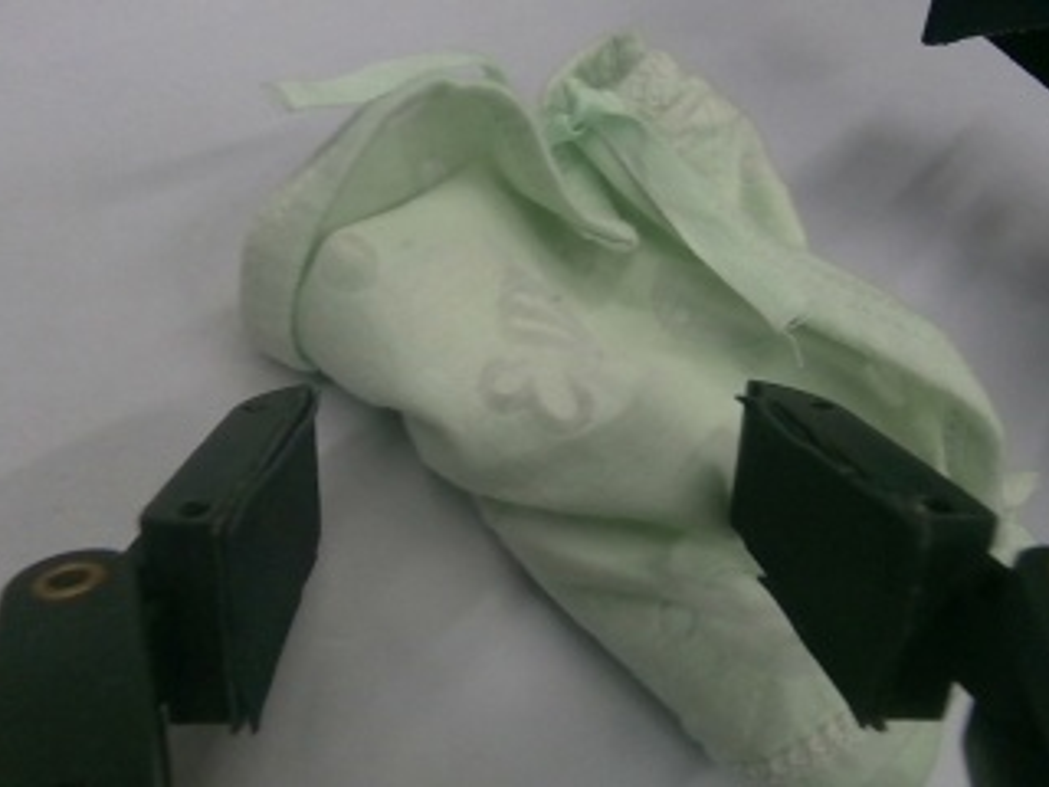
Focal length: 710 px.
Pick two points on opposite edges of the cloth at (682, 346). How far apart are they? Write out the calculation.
Actual span ≈ 7.3 cm
Endpoints: (506, 542), (798, 218)
Span in pixels = √((798 - 506)² + (542 - 218)²) = 436 px
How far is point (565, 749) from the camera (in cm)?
10.8
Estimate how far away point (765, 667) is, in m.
0.09
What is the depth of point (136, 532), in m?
0.10
